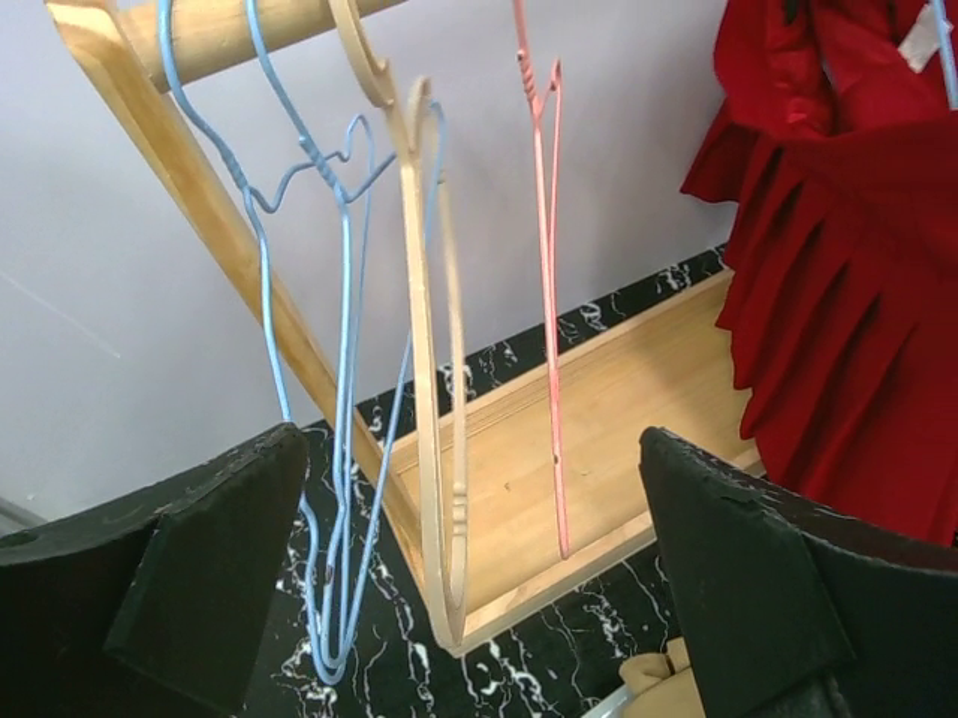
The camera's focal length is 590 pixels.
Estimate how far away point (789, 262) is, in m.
0.532
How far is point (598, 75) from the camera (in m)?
0.592
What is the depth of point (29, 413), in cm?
60.6
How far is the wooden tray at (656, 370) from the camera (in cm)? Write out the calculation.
True size: about 24.2 cm
Opposite edges: (537, 369), (640, 548)
Size in pixels = sqrt((640 - 537)^2 + (548 - 369)^2) = 207 px
Depth = focal length * true size / size in pixels = 590 * 24.2 / 207 = 69.0 cm
